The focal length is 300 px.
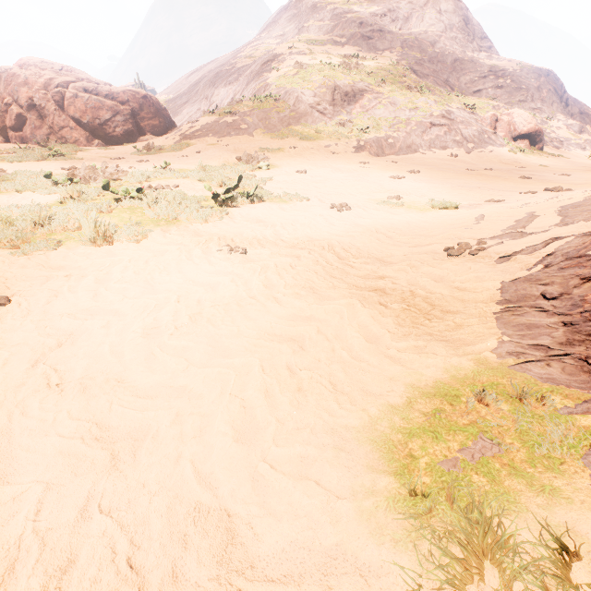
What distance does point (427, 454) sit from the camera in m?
1.56

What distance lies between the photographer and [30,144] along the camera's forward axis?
1858cm

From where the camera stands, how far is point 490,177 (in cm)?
1308

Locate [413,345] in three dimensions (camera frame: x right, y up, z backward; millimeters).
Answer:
(1010, -432, -2535)

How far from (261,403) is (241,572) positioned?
906 millimetres

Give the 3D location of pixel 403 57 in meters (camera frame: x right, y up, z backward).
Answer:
(13.82, 30.55, -37.97)

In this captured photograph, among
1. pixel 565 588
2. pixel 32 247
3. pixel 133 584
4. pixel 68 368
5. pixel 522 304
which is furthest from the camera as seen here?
pixel 32 247

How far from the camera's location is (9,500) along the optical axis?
148 centimetres

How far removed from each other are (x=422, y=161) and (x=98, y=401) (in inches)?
800

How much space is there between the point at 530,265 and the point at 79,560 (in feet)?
13.7

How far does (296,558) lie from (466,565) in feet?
2.10

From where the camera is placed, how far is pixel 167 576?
1.21 metres

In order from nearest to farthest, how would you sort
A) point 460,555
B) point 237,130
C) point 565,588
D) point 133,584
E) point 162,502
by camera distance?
point 565,588
point 460,555
point 133,584
point 162,502
point 237,130

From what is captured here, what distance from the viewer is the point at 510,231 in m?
4.19

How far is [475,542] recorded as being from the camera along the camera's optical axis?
3.62ft

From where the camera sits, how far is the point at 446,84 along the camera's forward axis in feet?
121

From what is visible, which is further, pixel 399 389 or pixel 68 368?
pixel 68 368

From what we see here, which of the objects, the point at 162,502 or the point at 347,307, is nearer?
the point at 162,502

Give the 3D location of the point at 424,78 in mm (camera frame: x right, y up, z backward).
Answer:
(15667, 26335, -35938)

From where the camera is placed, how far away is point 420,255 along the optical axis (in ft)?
14.0

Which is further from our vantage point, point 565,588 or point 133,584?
point 133,584

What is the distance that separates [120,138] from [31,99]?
526 cm

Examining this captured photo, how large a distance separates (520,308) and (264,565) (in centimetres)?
272
